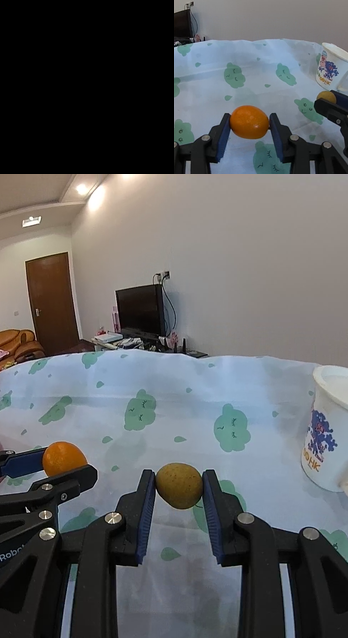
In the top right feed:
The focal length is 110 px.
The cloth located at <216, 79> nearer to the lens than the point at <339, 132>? Nope
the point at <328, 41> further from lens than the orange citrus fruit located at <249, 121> Yep
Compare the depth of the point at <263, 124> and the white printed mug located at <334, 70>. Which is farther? The white printed mug located at <334, 70>
